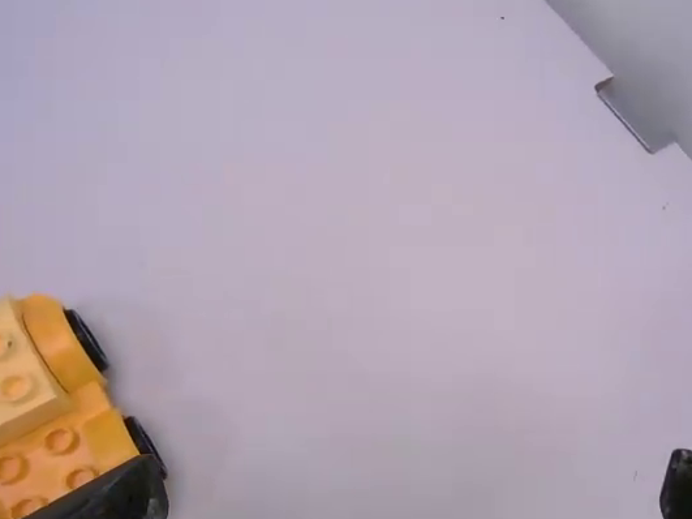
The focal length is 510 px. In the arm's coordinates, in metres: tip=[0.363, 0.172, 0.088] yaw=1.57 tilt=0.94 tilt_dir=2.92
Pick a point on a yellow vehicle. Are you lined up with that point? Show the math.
Yellow vehicle: pixel (61, 434)
Spot straight below the gripper: (326, 514)
Offset right in the image ≈ -0.096 m
Offset up in the image ≈ 0.023 m
Image right, in the arm's axes = (cos(yaw), sin(yaw)) = (cos(1.57), sin(1.57)) = (0.001, 1.000)
Image up, in the arm's axes = (-sin(yaw), cos(yaw)) = (-1.000, 0.001)
Move = offset right × image right + offset up × image up = -0.096 × (0.001, 1.000) + 0.023 × (-1.000, 0.001) = (-0.023, -0.096) m
Goal = tip + move = (0.363, 0.172) + (-0.023, -0.096) = (0.340, 0.076) m
Distance to move = √((-0.023)² + (-0.096)²) = 0.099 m
Lined up (within 0.02 m)? 0.099 ≥ 0.02, so no
